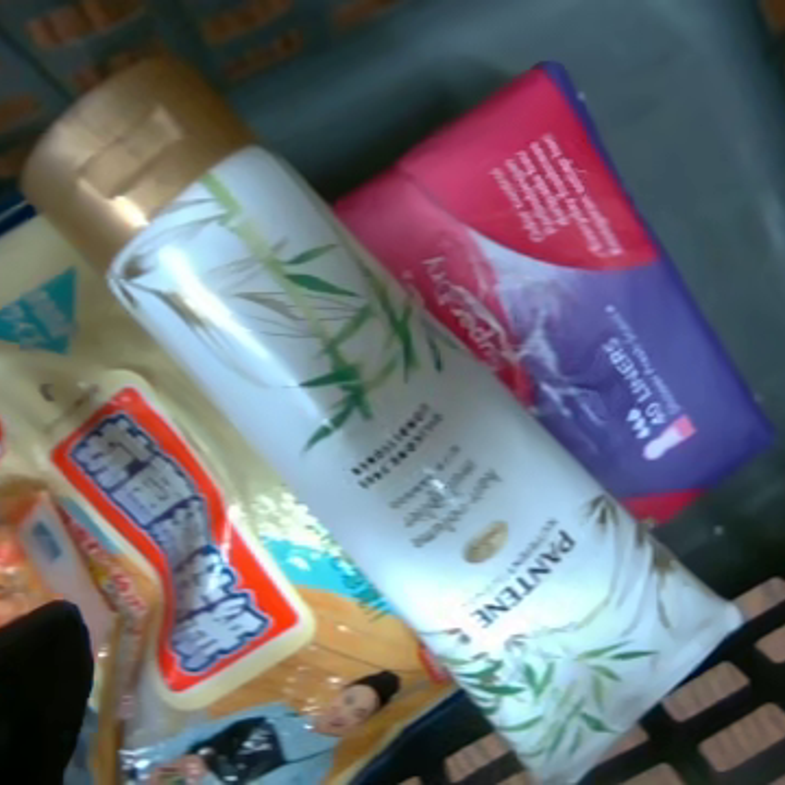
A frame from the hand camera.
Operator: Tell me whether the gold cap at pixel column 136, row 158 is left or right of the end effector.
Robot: Left.
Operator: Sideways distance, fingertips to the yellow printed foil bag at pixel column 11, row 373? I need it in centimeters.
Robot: 11.9 cm left.
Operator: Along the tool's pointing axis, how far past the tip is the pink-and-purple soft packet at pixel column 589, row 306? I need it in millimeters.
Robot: 117 mm.
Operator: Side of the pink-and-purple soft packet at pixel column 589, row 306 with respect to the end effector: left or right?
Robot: Right.
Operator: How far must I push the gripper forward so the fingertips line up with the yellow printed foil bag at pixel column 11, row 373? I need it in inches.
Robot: 4.1 in.
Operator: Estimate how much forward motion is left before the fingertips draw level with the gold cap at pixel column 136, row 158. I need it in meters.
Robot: 0.079 m.
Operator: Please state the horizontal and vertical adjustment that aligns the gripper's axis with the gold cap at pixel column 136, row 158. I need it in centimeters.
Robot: 6.3 cm left, then 5.2 cm up.
